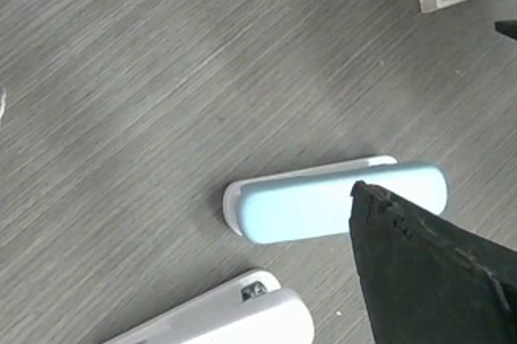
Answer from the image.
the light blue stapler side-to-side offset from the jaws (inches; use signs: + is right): 2.4
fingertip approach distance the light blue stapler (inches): 3.0
